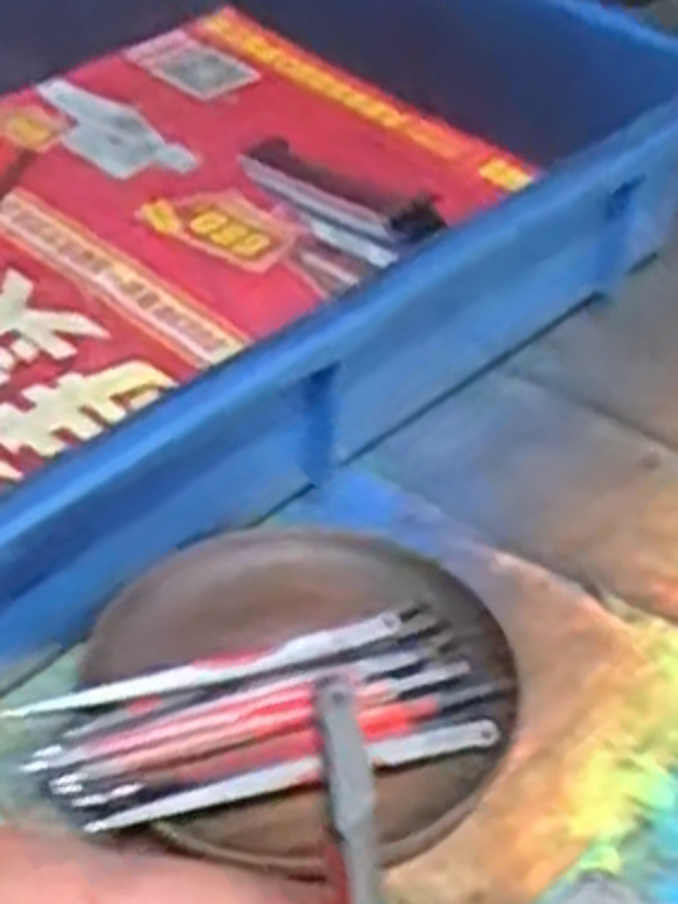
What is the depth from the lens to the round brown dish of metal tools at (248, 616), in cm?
41.4
